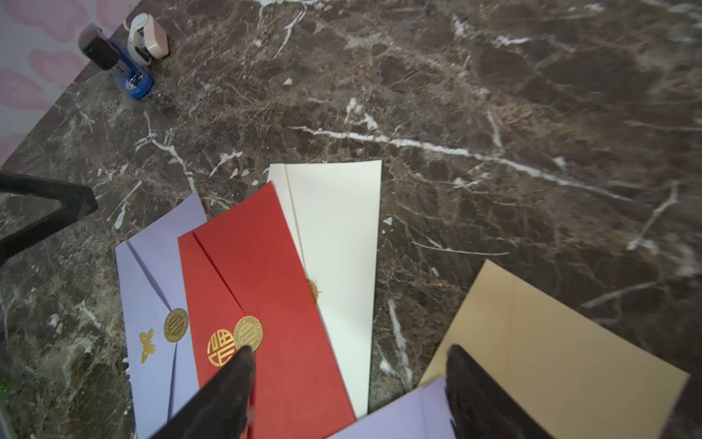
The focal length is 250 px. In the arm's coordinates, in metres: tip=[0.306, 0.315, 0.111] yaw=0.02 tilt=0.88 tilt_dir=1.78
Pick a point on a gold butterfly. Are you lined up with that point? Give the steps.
Gold butterfly: at (150, 349)
Where the gripper would land if lowered vertically: (377, 346)
Offset right in the image: about -0.205 m
Offset up in the image: about -0.008 m
Image right, in the arm's axes = (cos(yaw), sin(yaw)) = (cos(0.02), sin(0.02)) = (1.000, 0.020)
Image up, in the arm's axes = (-sin(yaw), cos(yaw)) = (-0.020, 1.000)
Move = offset right * image right + offset up * image up = -0.205 * (1.000, 0.020) + (-0.008) * (-0.020, 1.000) = (-0.205, -0.012) m
Goal = tip + move = (0.306, 0.315) + (-0.205, -0.012) = (0.101, 0.303) m
Length of the move = sqrt((-0.205)^2 + (-0.012)^2) = 0.205 m
Lined up (within 0.02 m)? 0.205 >= 0.02, so no
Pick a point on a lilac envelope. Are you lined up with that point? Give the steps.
Lilac envelope: at (418, 416)
Where the gripper would land if lowered vertically: (377, 346)
Offset right in the image: about 0.024 m
Offset up in the image: about -0.037 m
Image right, in the arm's axes = (cos(yaw), sin(yaw)) = (cos(0.02), sin(0.02)) = (1.000, 0.020)
Image up, in the arm's axes = (-sin(yaw), cos(yaw)) = (-0.020, 1.000)
Move = offset right * image right + offset up * image up = 0.024 * (1.000, 0.020) + (-0.037) * (-0.020, 1.000) = (0.025, -0.037) m
Goal = tip + move = (0.306, 0.315) + (0.025, -0.037) = (0.331, 0.278) m
Length of the move = sqrt(0.025^2 + (-0.037)^2) = 0.045 m
Lined up (within 0.02 m)? 0.045 >= 0.02, so no
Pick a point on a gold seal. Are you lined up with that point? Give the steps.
Gold seal: at (176, 321)
Where the gripper would land if lowered vertically: (377, 346)
Offset right in the image: about -0.182 m
Offset up in the image: about 0.015 m
Image right, in the arm's axes = (cos(yaw), sin(yaw)) = (cos(0.02), sin(0.02)) = (1.000, 0.020)
Image up, in the arm's axes = (-sin(yaw), cos(yaw)) = (-0.020, 1.000)
Move = offset right * image right + offset up * image up = -0.182 * (1.000, 0.020) + 0.015 * (-0.020, 1.000) = (-0.182, 0.011) m
Goal = tip + move = (0.306, 0.315) + (-0.182, 0.011) = (0.124, 0.326) m
Length of the move = sqrt((-0.182)^2 + 0.011^2) = 0.182 m
Lined up (within 0.02 m)? 0.182 >= 0.02, so no
